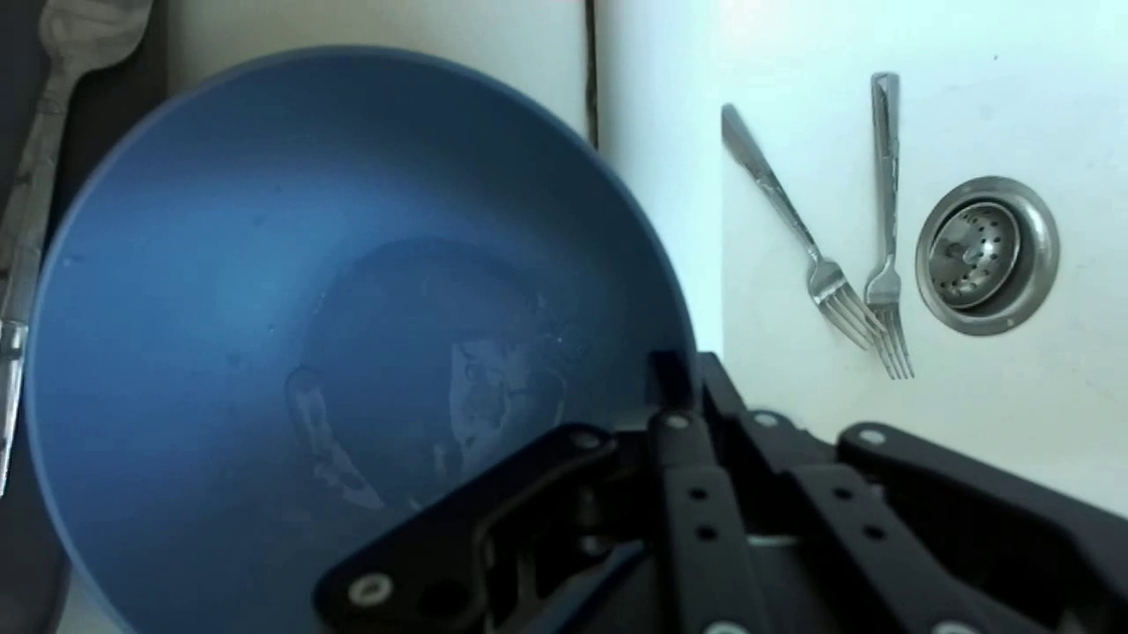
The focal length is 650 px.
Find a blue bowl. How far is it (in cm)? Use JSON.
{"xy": [362, 291], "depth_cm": 22.5}
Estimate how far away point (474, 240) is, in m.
0.22
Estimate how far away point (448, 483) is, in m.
0.23
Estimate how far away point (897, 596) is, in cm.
7.5
